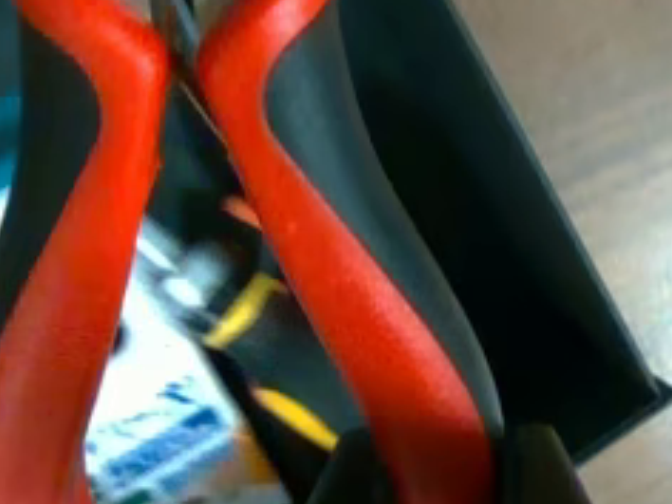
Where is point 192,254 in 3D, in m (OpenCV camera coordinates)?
(-0.037, 0.000, 0.256)

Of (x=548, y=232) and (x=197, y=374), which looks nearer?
(x=548, y=232)

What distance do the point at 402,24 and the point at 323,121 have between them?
7.56 inches

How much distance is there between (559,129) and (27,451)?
9.87 inches

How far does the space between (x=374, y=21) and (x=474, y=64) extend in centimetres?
6.9

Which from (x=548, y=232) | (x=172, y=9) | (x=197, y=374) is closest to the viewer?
(x=172, y=9)

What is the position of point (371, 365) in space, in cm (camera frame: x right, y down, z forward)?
(0.3, 0.9, 8.0)

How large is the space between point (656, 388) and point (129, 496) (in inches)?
5.80

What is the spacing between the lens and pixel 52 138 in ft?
0.25

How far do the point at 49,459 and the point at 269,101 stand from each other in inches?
1.36

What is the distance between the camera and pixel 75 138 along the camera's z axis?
0.07 meters

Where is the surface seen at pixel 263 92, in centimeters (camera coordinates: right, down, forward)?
(-0.5, -1.2, 7.2)

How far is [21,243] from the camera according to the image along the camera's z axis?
0.08 meters

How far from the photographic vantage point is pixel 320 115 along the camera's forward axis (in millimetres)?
74

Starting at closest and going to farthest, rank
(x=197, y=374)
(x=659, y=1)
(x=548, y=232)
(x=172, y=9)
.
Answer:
(x=172, y=9), (x=548, y=232), (x=197, y=374), (x=659, y=1)

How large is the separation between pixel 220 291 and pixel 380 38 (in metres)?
0.09

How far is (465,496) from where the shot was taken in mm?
84

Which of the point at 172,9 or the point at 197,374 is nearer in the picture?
the point at 172,9

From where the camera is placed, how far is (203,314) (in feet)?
0.84

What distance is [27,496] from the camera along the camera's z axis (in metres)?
0.08

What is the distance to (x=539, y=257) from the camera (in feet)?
0.86

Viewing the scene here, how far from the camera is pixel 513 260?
285 mm
